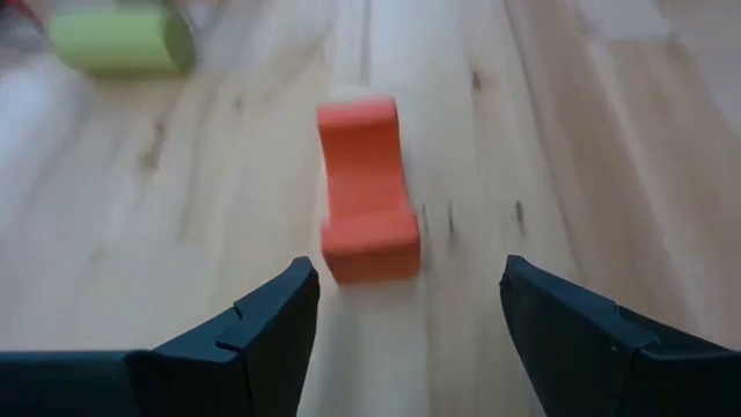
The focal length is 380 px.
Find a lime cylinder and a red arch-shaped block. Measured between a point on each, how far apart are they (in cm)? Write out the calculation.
Lime cylinder: pixel (117, 41), depth ≈ 18.6 cm
Red arch-shaped block: pixel (368, 191), depth ≈ 13.5 cm
Offset in the image plane ≈ 14.9 cm
Depth offset = 18.6 - 13.5 = 5.1 cm
Distance = √(offset in the image plane² + depth offset²) = √(14.9² + 5.1²) = 15.7 cm
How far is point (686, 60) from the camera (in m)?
0.181
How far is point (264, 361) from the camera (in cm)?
6.7
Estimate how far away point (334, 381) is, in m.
0.119
